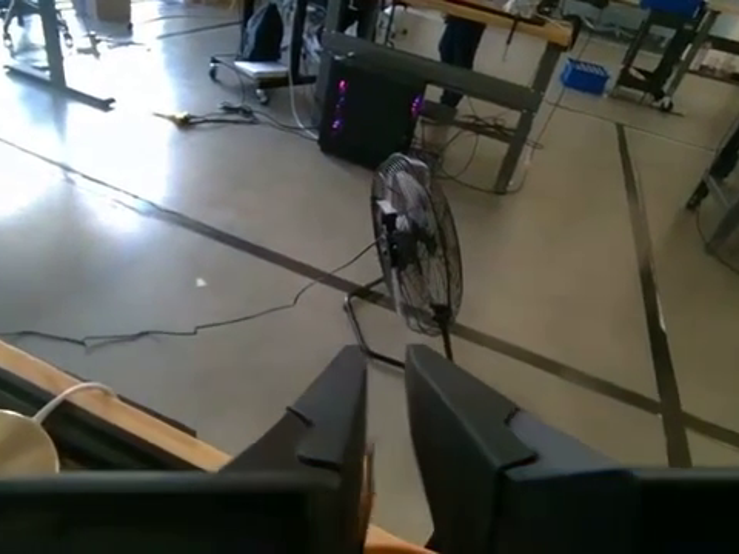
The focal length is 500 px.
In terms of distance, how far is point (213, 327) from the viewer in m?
1.53

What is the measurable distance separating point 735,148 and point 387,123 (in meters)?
2.13

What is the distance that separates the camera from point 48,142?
7.183 ft

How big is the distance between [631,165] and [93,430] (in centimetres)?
409.7

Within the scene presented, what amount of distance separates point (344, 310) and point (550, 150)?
2.50 m

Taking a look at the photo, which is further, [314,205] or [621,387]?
[314,205]

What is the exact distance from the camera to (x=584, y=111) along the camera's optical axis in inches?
180.89

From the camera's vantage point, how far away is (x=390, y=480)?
4.060 feet

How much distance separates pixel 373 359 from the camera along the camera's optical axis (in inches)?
61.50

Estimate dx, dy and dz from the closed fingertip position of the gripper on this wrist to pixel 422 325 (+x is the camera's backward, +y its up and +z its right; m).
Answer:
(-1.381, -0.125, 0.150)

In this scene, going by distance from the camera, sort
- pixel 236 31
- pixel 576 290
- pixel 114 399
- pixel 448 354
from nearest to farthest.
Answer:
pixel 114 399 → pixel 448 354 → pixel 576 290 → pixel 236 31

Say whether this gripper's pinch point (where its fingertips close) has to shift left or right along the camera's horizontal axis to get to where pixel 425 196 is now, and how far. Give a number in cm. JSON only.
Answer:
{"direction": "right", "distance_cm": 14.2}

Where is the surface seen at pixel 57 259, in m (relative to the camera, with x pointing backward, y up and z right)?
(-1.607, 0.059, -1.040)

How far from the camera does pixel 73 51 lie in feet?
10.10

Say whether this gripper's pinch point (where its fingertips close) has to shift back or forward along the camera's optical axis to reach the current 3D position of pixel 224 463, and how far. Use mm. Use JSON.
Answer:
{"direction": "forward", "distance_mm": 163}

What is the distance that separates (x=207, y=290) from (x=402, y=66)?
4.901 ft

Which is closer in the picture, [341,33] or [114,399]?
[114,399]

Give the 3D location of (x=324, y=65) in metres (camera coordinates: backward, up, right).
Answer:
(-2.623, 1.119, -0.242)

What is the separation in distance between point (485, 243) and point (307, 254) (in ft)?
2.82

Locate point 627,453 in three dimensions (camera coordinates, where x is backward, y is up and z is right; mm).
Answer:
(-1501, -520, 758)

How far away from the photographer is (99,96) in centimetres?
266.8

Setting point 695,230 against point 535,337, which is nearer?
point 535,337

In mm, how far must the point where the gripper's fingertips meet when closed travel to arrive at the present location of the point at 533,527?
59

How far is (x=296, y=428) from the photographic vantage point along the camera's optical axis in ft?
0.22

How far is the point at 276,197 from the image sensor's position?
7.339 feet

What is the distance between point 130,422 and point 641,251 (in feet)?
9.19

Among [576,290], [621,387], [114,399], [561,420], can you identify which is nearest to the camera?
[114,399]
